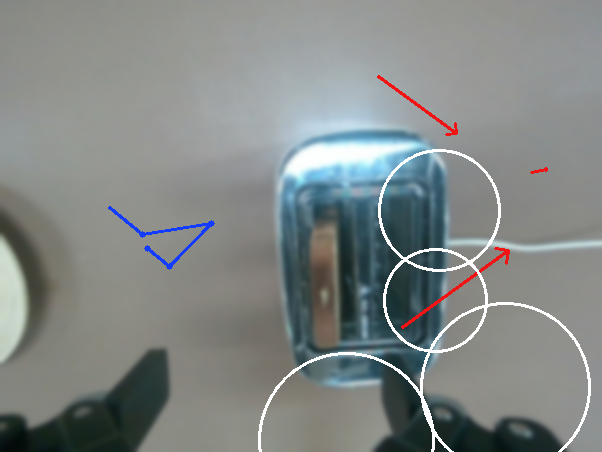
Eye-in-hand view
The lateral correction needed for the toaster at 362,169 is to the right.
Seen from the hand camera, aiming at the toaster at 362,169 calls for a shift up.
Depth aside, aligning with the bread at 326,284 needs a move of 31 mm to the right and 0 mm up.
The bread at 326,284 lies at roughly 289 mm from the camera.
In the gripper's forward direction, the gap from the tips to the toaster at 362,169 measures 160 mm.
